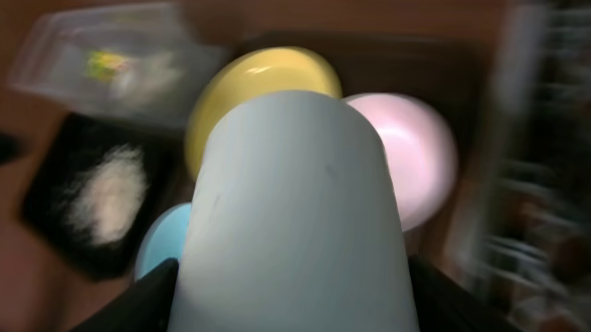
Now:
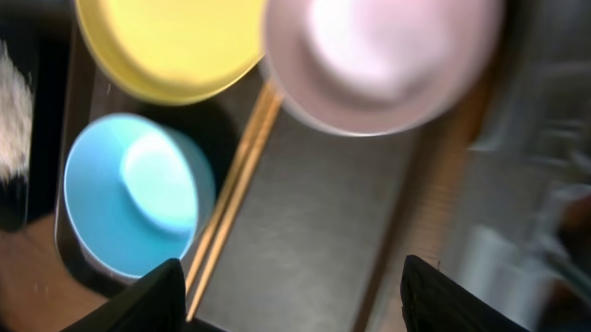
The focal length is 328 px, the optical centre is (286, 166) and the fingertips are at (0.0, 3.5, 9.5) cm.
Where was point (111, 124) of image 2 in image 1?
[181, 211]
